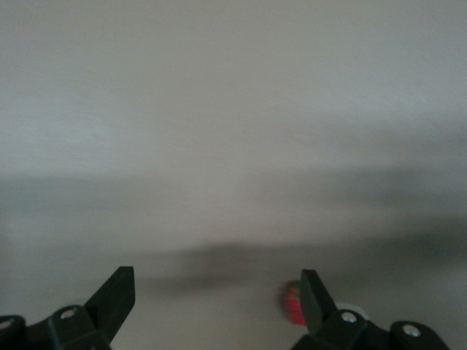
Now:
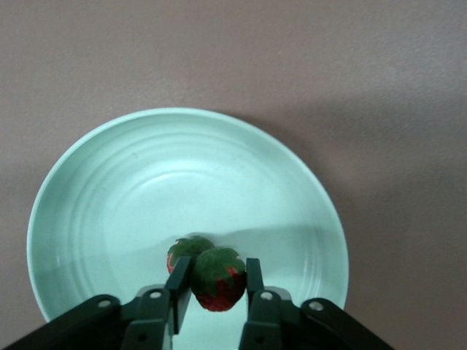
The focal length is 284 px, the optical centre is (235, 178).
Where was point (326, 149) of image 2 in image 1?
out of view
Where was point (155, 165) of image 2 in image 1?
out of view
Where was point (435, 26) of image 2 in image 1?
[33, 124]
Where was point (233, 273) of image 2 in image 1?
moved
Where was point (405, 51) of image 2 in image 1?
[12, 137]
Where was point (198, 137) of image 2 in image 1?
out of view
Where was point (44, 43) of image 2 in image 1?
out of view
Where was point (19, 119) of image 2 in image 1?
out of view
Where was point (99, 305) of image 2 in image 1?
on the gripper
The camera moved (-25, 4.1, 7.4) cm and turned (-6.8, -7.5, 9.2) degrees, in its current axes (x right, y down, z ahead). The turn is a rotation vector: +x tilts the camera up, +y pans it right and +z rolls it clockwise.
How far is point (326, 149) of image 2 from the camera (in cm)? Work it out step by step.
In image 1: out of view, so can't triangulate
Estimated depth: about 17.7 cm
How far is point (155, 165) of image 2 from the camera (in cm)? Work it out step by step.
In image 1: out of view, so can't triangulate
Estimated depth: about 18.1 cm
